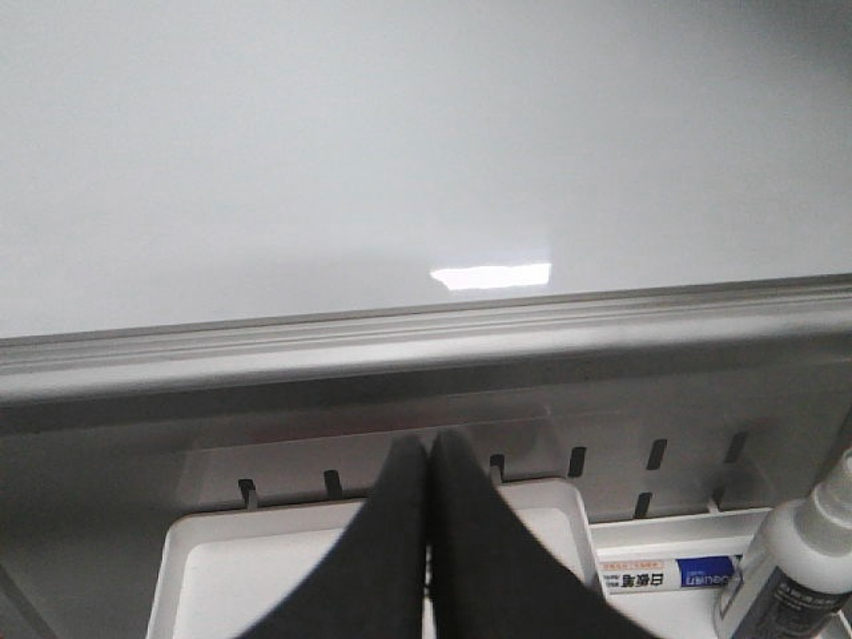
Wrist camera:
Query: Checking alignment with the white bottle at pixel (799, 561): does the arm go left or right?
Result: right
Query: Give me the in-plane correction for aiming the gripper at the labelled box at pixel (666, 577). In cm, please. Just the number. Positive means right and up.
Result: (+12, -18)
Query: If the gripper were to line up with the small white tray at pixel (241, 566), would it shift left or right?
Result: left
Query: Is the gripper's aim off the rail at pixel (426, 340) by no more than 3 cm?
Result: yep
